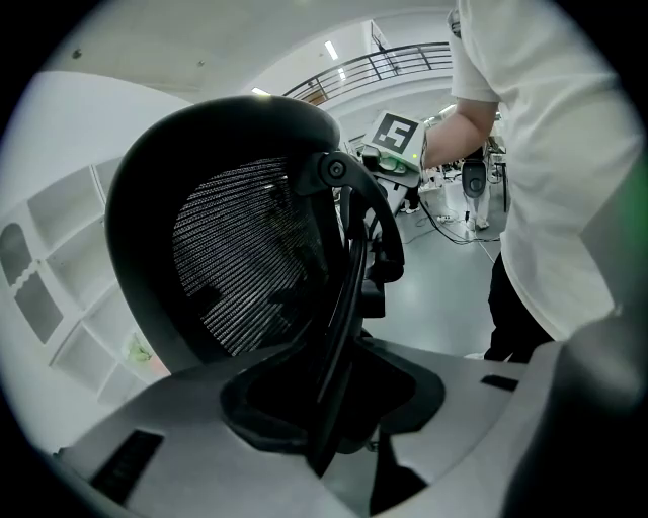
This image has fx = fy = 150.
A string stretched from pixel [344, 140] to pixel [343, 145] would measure 0.5 feet.
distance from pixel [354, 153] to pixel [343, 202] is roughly 13.1 feet
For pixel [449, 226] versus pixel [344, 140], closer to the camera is pixel [449, 226].
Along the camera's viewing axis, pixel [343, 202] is 0.8 feet out.
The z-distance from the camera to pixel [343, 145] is 9.9 feet.
